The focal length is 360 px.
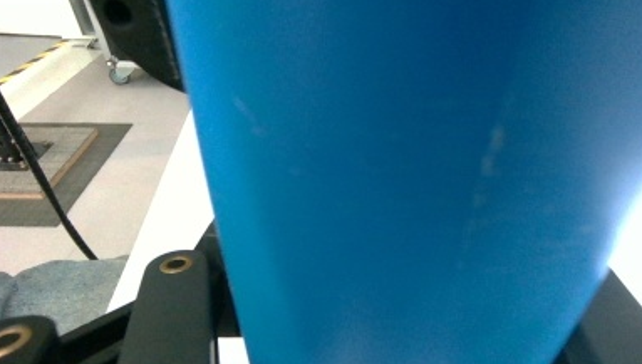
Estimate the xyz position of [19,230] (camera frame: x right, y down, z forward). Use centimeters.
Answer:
(-87.7, 14.1, 104.4)

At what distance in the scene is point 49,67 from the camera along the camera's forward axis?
1850mm

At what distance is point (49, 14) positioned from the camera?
2.084m

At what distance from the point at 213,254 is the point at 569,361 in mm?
74

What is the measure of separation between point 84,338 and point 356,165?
64mm

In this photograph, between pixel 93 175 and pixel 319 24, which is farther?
pixel 93 175

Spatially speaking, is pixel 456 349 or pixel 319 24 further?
pixel 456 349

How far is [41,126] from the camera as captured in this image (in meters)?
1.440

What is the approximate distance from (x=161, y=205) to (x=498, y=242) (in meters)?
0.252

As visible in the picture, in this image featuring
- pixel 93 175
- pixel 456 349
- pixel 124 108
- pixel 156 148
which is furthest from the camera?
pixel 124 108

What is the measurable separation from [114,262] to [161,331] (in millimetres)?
310

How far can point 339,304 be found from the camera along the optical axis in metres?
0.056

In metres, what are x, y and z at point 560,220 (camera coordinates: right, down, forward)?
(0.030, 0.005, 0.046)

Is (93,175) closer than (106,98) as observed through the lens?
Yes

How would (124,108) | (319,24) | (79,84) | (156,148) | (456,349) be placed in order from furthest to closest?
(79,84), (124,108), (156,148), (456,349), (319,24)

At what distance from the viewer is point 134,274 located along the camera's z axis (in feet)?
0.704

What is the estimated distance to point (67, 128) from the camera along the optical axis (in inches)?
56.09

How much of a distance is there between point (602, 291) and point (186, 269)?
82 mm

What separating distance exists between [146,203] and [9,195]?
43.6 centimetres

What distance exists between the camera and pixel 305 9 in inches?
1.32

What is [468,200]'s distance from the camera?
0.141 ft

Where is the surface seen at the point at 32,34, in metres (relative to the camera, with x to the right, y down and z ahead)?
(-1.753, -0.898, 2.179)

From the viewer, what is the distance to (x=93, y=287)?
294 millimetres
